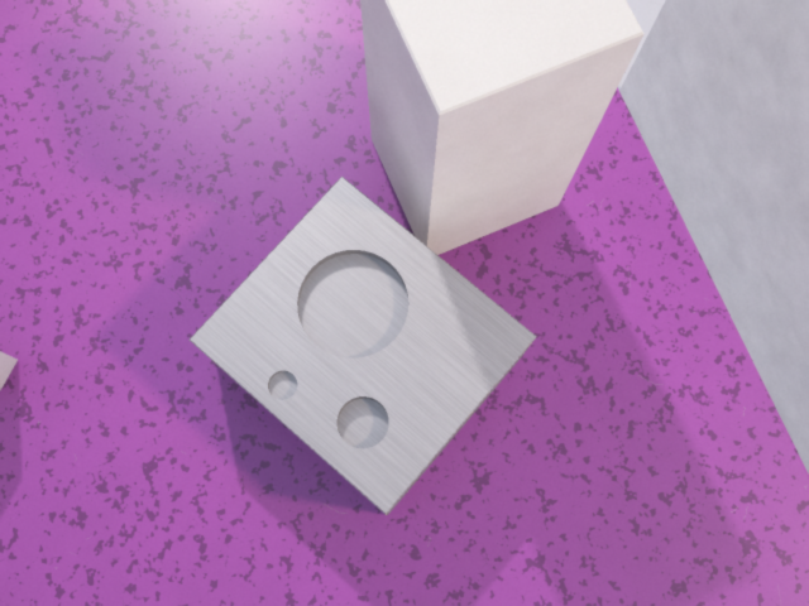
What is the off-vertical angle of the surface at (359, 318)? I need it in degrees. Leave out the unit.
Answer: 90
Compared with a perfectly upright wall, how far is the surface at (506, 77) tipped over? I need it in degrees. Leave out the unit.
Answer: 89
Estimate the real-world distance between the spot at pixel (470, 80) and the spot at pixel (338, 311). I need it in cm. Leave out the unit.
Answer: 12.8
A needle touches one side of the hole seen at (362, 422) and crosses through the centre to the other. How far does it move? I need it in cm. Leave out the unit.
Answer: 2.0
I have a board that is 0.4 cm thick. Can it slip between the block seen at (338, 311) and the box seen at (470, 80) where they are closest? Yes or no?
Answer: Yes
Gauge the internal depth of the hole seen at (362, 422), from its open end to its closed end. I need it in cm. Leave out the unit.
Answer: 0.6
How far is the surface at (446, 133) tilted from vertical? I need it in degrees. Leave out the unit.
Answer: 0
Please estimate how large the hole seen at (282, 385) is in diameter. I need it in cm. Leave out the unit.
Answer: 1.2
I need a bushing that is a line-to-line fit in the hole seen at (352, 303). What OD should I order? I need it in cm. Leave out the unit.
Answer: 4.4
